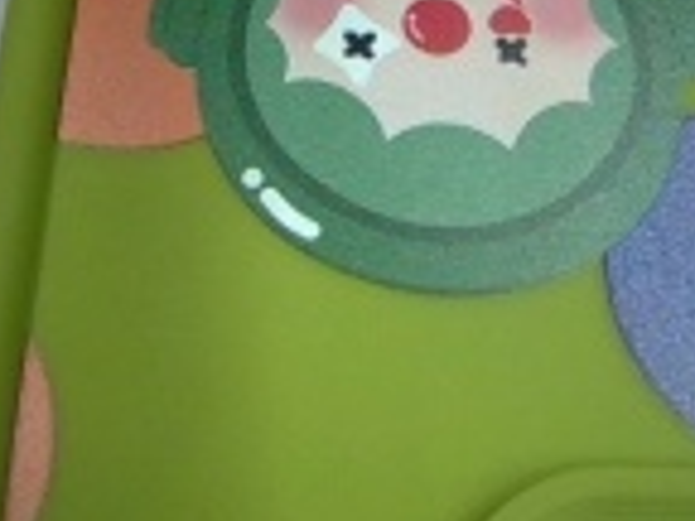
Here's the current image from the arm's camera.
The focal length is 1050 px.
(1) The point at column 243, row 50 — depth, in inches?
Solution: 3.2 inches
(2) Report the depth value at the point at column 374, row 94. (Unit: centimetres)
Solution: 8.1 centimetres
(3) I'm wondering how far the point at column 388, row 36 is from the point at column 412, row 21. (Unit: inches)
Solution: 0.1 inches
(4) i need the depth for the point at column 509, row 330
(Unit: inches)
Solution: 2.9 inches
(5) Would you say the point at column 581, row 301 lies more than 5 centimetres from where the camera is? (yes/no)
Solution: Yes
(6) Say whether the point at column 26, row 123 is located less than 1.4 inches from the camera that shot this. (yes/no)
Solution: No
